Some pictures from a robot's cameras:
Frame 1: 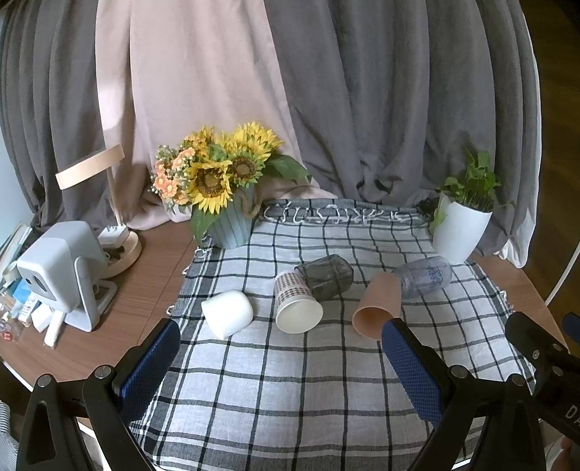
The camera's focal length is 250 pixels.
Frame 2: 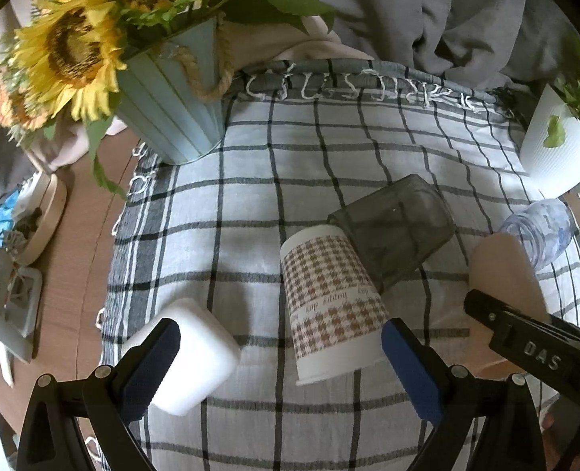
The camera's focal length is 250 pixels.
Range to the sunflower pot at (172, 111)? 196 mm
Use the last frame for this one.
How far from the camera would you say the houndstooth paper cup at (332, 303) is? 127 mm
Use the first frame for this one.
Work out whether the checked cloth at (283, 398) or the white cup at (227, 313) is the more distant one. the white cup
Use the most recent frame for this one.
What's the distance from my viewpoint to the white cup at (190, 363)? 125 mm
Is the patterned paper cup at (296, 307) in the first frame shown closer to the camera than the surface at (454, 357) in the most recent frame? no
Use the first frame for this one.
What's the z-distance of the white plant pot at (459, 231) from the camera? 455 mm
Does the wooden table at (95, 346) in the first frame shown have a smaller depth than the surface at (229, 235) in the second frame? no
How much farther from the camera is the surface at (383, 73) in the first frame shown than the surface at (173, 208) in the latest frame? 213 mm
